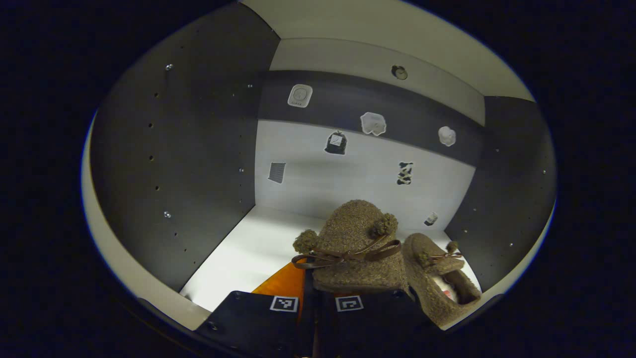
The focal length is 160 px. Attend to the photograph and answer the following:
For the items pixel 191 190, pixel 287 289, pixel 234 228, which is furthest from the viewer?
pixel 234 228

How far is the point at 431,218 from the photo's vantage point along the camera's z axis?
31.3cm

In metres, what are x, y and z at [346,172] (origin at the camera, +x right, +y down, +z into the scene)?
(0.052, -0.019, 0.282)

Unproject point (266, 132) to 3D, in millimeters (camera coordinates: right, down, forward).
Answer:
(-91, -100, 261)

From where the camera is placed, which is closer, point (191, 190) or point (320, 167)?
point (191, 190)

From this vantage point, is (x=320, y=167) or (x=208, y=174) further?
(x=320, y=167)

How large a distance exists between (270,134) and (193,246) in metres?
0.236

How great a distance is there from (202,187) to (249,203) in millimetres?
141

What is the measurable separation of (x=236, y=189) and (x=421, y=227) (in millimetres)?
428

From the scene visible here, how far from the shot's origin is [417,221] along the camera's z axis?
0.321 metres

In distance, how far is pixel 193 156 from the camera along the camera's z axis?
0.131 metres

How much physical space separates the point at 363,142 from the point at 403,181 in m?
0.118

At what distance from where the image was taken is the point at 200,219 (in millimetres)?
158

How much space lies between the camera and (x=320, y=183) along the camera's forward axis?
0.970 ft

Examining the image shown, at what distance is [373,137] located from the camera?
0.252 meters

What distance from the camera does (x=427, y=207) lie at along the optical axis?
0.979 ft

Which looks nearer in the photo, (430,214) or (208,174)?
(208,174)

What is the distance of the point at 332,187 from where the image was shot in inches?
11.69

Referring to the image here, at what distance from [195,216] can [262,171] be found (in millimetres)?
169

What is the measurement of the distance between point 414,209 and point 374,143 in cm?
19.4

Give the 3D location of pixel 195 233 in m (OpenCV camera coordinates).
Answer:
(-0.152, 0.072, 0.145)

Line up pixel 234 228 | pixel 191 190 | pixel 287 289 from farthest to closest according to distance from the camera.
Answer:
1. pixel 234 228
2. pixel 191 190
3. pixel 287 289

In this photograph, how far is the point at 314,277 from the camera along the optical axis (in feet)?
0.285
